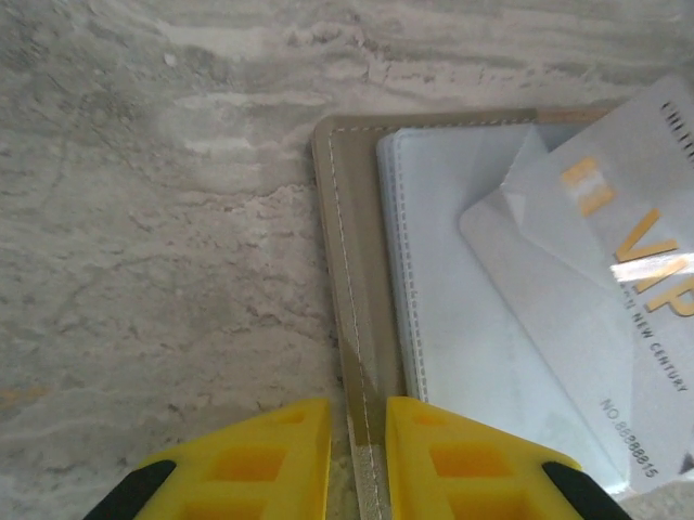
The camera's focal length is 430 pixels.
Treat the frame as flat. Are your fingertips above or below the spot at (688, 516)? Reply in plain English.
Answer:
The fingertips appear above the spot at (688, 516) in the frame.
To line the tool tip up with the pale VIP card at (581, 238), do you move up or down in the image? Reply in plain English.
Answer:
That's a move up.
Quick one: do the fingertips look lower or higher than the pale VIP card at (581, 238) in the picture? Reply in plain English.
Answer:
In the picture, the fingertips appear lower than the pale VIP card at (581, 238).
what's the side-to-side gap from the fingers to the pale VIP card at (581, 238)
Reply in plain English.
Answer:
Approximately 5.1 cm right.
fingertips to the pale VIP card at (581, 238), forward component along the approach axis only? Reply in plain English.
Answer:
2.1 cm ahead.
